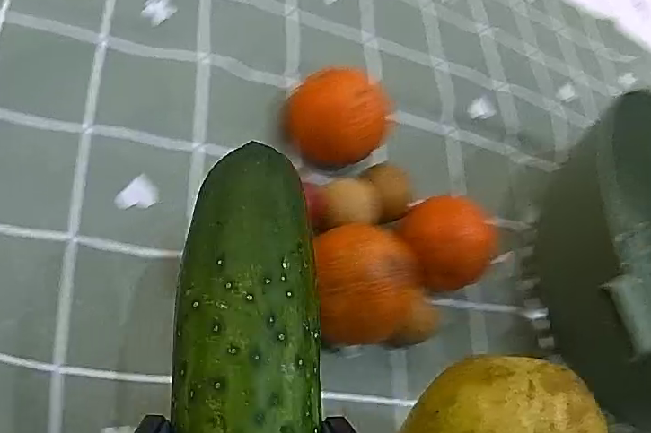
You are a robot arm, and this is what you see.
With a dark bar growing down from the image's top, would the orange at (336, 113) stay uncovered longer than the lemon?
Answer: no
Using a depth slice that isolates whichever of the lemon and the orange at (336, 113) is nearer, would the slice contain the orange at (336, 113)?
Answer: no
Splitting the picture with one vertical line so the cucumber and the lemon land on different sides, which side gets the cucumber: right or left?
Answer: left
If you slide a sheet of paper down over the printed photo from its top edge, which of the cucumber or the orange at (336, 113) gets hidden first?
Answer: the orange
Suppose the camera were aimed squarely at the orange at (336, 113). Which way, right or left, should it pan to center the lemon?
Answer: right
